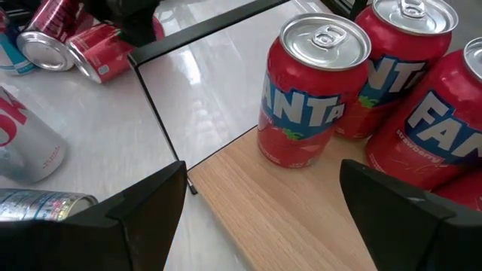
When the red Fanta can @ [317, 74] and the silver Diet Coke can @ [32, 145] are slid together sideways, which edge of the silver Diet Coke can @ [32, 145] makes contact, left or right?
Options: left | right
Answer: right
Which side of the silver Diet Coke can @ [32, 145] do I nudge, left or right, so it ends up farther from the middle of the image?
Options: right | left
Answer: right
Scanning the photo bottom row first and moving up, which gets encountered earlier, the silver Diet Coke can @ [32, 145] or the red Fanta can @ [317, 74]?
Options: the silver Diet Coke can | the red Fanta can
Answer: the silver Diet Coke can
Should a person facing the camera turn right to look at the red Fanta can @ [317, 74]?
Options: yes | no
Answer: no
